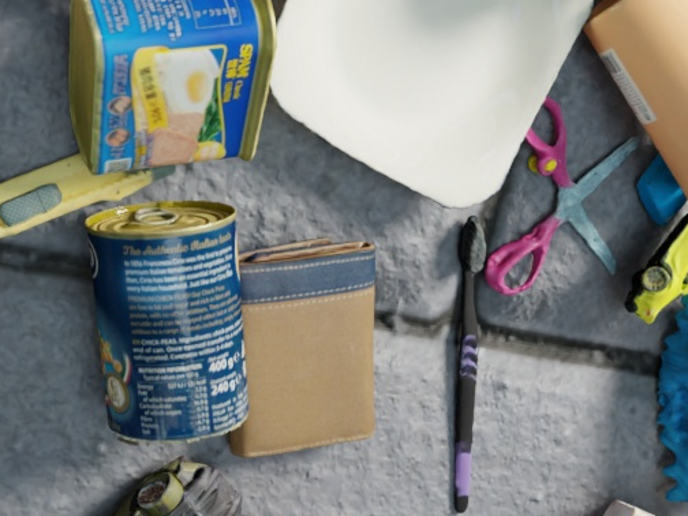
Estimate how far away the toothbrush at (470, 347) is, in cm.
75.0
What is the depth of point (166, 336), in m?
0.601
